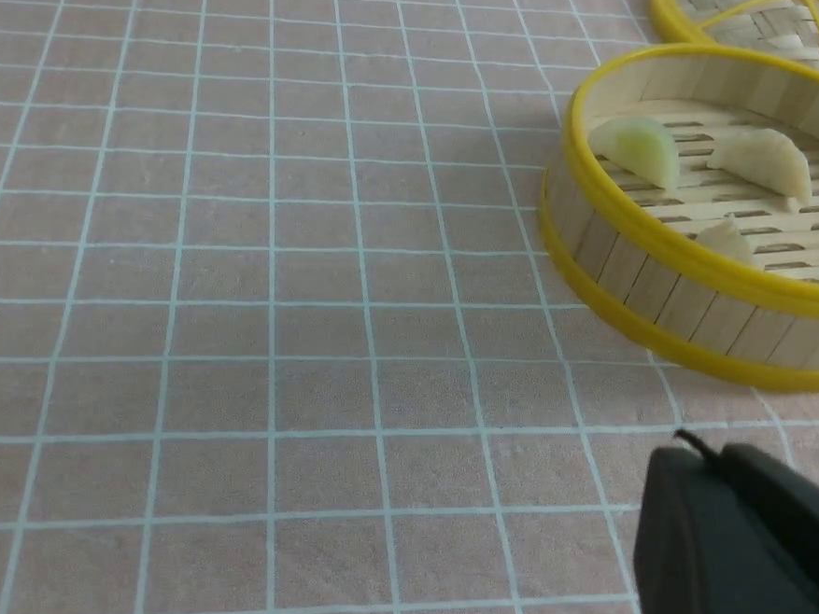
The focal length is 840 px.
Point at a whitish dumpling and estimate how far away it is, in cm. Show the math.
Position in the image: (631, 141)
Edge pixels: (601, 124), (678, 165)
Size in the image = √((678 - 601)² + (165 - 124)²) = 87 px
Physical size ≈ 5.0 cm
Depth = focal length × physical size / size in the image = 840 × 5.0 / 87 = 48.3 cm
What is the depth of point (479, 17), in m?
0.65
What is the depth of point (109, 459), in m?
0.35
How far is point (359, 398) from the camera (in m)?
0.39
